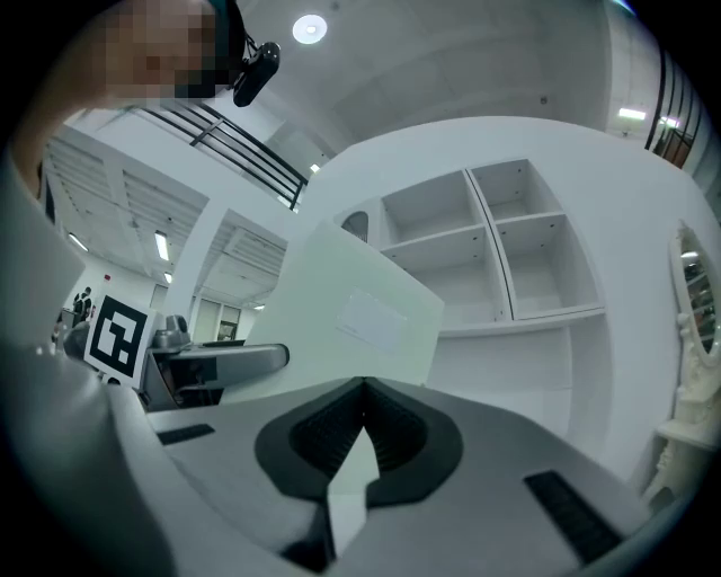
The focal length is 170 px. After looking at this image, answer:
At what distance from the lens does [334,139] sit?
2940 mm

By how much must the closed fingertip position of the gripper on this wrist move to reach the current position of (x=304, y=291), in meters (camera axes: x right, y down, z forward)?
(-0.055, -0.051, 0.071)

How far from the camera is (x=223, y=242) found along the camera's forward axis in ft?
6.828

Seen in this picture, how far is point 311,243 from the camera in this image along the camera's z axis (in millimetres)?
198

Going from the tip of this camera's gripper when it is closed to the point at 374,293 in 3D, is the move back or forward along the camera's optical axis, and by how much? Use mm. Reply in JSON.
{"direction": "forward", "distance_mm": 108}

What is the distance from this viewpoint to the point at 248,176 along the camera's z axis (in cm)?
173.7

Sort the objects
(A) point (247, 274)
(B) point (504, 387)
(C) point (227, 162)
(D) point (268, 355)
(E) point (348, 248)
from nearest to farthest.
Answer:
(D) point (268, 355)
(E) point (348, 248)
(B) point (504, 387)
(C) point (227, 162)
(A) point (247, 274)

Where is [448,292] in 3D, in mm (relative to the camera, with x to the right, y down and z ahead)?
(373, 13, 683)

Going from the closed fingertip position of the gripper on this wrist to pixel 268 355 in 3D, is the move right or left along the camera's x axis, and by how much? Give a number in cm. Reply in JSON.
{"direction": "left", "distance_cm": 7.4}

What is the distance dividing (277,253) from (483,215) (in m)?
2.551

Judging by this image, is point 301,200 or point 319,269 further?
point 301,200

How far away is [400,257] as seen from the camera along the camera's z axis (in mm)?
690

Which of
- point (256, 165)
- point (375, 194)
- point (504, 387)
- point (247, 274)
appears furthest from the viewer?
point (247, 274)

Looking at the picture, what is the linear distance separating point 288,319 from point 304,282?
4.4 cm

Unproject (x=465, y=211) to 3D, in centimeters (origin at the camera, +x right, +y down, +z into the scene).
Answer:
(52.3, -39.4, 73.6)

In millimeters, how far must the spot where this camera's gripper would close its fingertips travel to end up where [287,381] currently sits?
79

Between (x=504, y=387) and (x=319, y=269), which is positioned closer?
(x=319, y=269)

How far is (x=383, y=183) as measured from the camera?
118.8cm

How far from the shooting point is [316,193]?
1.905 metres

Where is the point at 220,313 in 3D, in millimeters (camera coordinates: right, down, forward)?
(-5178, 894, 5132)

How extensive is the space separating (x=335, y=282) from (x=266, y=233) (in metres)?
1.989

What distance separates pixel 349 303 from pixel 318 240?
0.087m

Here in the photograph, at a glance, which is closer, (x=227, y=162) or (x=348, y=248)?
(x=348, y=248)

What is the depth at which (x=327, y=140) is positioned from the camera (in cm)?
281.4

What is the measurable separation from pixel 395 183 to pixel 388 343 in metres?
1.252

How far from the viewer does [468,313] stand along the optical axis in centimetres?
61.3

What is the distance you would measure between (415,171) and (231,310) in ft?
23.684
